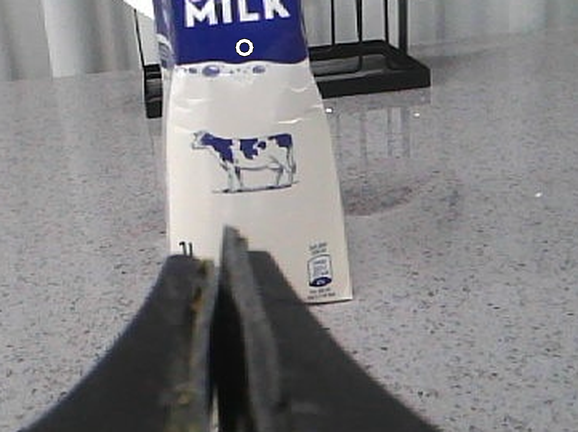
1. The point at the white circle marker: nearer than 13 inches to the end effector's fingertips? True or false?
True
